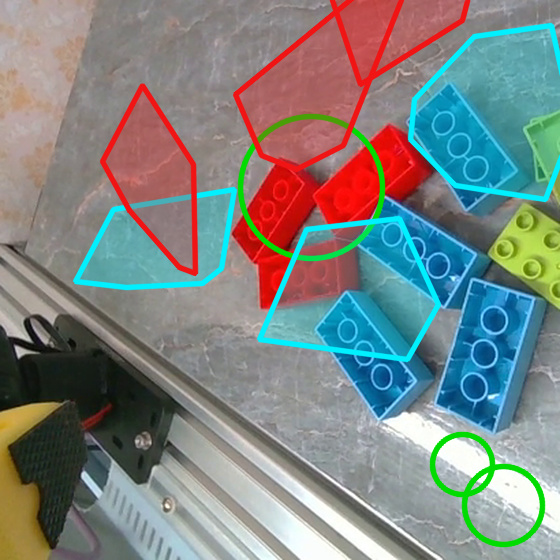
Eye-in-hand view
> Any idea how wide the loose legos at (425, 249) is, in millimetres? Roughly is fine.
I'd say 32 millimeters.
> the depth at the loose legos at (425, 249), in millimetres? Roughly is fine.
It's roughly 269 millimeters from the lens.
